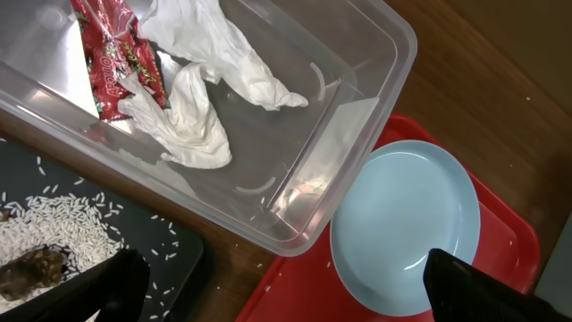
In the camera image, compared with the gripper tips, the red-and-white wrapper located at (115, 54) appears higher.
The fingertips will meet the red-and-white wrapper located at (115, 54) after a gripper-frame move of 0.139 metres to the left, 0.048 metres up and 0.180 metres forward.
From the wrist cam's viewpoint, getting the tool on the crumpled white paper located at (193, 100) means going up.
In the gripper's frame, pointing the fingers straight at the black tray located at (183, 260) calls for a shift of 0.093 metres to the left and 0.124 metres down.
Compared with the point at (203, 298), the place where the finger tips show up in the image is higher.
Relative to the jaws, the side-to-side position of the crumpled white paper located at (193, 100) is 0.078 metres to the left.
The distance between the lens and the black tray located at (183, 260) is 0.263 metres.
